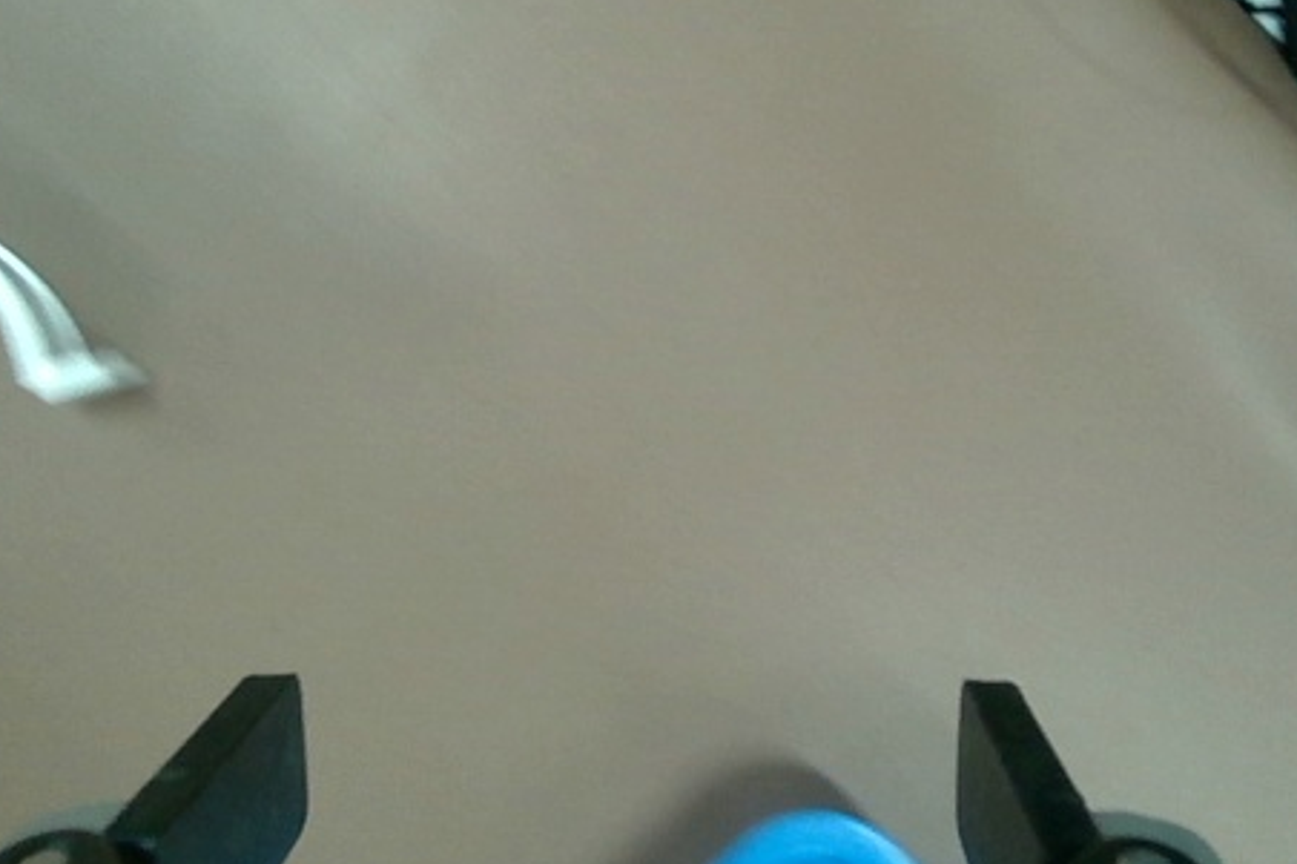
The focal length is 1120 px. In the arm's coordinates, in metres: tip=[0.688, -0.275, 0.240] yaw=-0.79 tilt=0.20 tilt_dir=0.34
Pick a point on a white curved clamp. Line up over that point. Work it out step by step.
White curved clamp: at (55, 365)
Spot straight below the gripper: (616, 554)
Offset right in the picture: about -0.190 m
Offset up in the picture: about 0.070 m
Picture right, in the arm's axes = (cos(yaw), sin(yaw)) = (cos(-0.79), sin(-0.79)) = (0.704, -0.710)
Picture up, in the arm's axes = (-sin(yaw), cos(yaw)) = (0.710, 0.704)
Move = offset right * picture right + offset up * picture up = -0.190 * (0.704, -0.710) + 0.070 * (0.710, 0.704) = (-0.084, 0.184) m
Goal = tip + move = (0.688, -0.275) + (-0.084, 0.184) = (0.604, -0.091) m
Distance to move = sqrt((-0.084)^2 + 0.184^2) = 0.202 m
Already lined up (within 0.02 m)? 0.202 >= 0.02, so no
